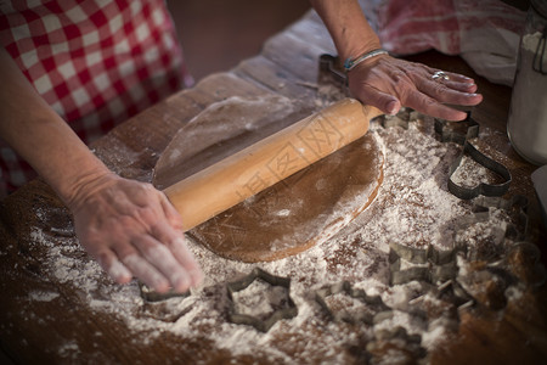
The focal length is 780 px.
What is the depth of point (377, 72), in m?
1.005
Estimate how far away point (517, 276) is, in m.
0.857
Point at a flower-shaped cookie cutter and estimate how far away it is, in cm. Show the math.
Pixel: (426, 262)
Edge pixels: (389, 264), (456, 263)
Size in the image = √((456 - 389)² + (264 - 263)²) = 67 px
Actual size ≈ 7.4 cm
Depth = focal length × actual size / size in the image = 780 × 7.4 / 67 = 86.1 cm
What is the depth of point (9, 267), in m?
0.899
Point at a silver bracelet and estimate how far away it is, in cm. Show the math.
Pixel: (362, 57)
Edge pixels: (344, 66), (385, 50)
Size in the image = √((385 - 344)² + (66 - 50)²) = 44 px
Actual size ≈ 5.9 cm
Depth = focal length × actual size / size in the image = 780 × 5.9 / 44 = 104.6 cm
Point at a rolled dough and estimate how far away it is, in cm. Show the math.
Pixel: (283, 201)
Edge pixels: (164, 152), (366, 206)
Size in the image = √((366 - 164)² + (206 - 152)²) = 209 px
Actual size ≈ 24.9 cm
Depth = focal length × actual size / size in the image = 780 × 24.9 / 209 = 92.9 cm
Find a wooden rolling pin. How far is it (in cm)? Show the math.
Pixel: (269, 162)
Edge pixels: (176, 208), (376, 108)
Size in the image = √((376 - 176)² + (208 - 108)²) = 224 px
Actual size ≈ 26.2 cm
Depth = focal length × actual size / size in the image = 780 × 26.2 / 224 = 91.2 cm
